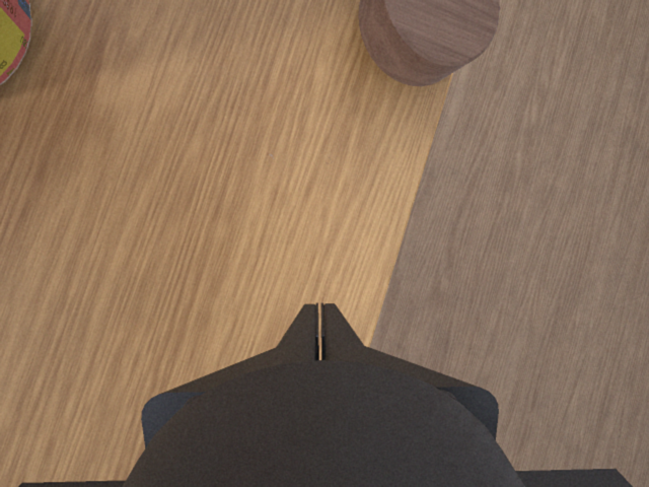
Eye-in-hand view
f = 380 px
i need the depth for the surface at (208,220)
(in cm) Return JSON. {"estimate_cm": 16}
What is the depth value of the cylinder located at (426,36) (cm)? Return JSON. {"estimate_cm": 16}
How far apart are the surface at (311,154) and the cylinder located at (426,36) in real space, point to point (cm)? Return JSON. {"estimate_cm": 7}
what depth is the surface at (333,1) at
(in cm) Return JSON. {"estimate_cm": 17}
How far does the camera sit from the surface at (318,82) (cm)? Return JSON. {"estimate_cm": 17}
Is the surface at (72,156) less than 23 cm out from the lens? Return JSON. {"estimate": true}
